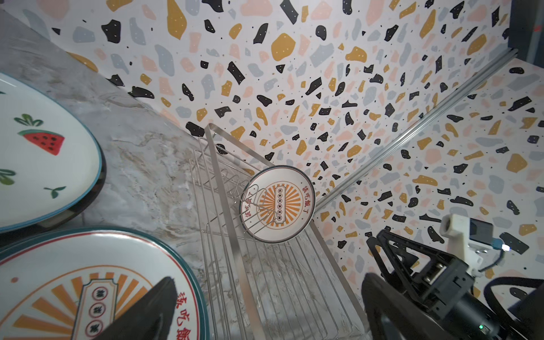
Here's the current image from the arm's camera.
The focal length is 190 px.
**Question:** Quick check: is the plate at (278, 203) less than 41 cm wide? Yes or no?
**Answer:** yes

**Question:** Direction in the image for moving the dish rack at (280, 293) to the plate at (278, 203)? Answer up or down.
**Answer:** up

